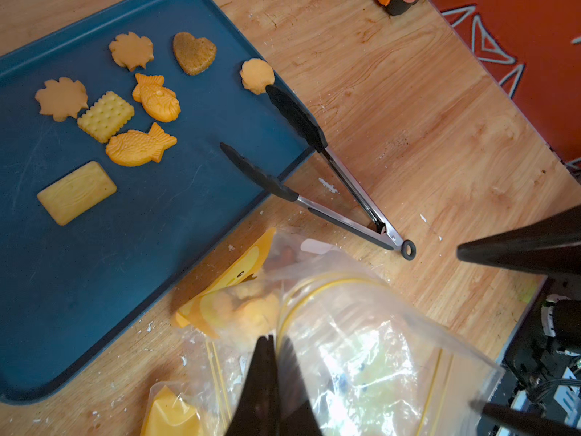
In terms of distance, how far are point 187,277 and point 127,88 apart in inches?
8.01

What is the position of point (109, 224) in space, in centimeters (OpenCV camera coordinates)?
(-17.5, 0.5, 22.7)

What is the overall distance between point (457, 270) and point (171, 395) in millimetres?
356

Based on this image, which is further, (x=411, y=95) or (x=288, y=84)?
(x=411, y=95)

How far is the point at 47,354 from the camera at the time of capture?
19.8 centimetres

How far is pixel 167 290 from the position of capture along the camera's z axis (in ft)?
0.74

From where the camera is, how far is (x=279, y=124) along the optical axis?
0.30 meters

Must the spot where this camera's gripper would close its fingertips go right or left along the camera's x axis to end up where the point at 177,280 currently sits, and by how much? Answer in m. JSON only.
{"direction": "left", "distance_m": 0.105}

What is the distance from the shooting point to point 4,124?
0.22 m

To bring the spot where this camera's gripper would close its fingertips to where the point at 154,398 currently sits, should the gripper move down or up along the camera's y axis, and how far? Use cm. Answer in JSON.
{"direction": "down", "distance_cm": 9.4}

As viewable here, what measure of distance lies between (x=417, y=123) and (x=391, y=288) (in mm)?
232

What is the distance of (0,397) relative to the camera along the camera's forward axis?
18.3cm

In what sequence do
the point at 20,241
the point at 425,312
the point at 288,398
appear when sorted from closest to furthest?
the point at 288,398
the point at 20,241
the point at 425,312

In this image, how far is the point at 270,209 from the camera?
28.1 cm

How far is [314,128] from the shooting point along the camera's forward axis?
10.99 inches

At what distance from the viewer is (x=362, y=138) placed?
0.34m

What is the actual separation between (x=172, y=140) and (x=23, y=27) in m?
0.20

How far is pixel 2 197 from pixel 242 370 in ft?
0.87

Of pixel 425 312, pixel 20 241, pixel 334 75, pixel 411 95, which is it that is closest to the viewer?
pixel 20 241

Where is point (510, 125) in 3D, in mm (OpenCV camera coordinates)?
(372, -148, 430)

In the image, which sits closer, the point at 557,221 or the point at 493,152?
the point at 557,221

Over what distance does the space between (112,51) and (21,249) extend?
20.8cm

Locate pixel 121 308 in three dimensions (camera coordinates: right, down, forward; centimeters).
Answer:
(-15.6, 7.8, 21.9)

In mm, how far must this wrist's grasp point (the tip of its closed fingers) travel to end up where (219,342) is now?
172

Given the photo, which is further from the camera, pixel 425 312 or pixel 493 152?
pixel 493 152

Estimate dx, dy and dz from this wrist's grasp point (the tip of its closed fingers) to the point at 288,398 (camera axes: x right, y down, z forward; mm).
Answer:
(4, -1, -28)

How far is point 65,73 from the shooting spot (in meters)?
0.24
